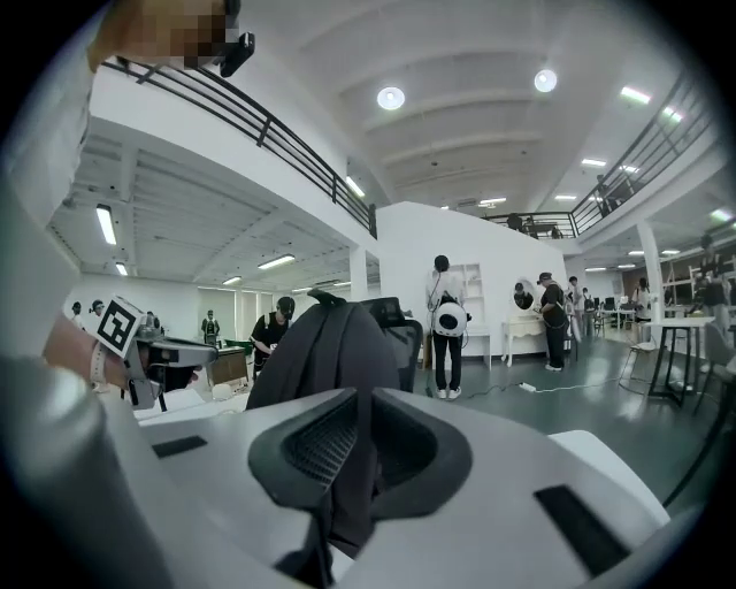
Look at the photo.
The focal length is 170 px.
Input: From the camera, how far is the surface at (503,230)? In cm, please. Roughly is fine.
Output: approx. 240 cm
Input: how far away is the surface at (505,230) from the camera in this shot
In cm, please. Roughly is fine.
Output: approx. 239 cm
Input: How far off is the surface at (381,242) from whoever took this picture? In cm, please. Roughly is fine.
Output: approx. 321 cm
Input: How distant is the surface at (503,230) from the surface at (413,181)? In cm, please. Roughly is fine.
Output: approx. 269 cm
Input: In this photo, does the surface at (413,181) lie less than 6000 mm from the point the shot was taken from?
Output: yes
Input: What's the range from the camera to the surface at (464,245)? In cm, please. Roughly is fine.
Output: approx. 262 cm
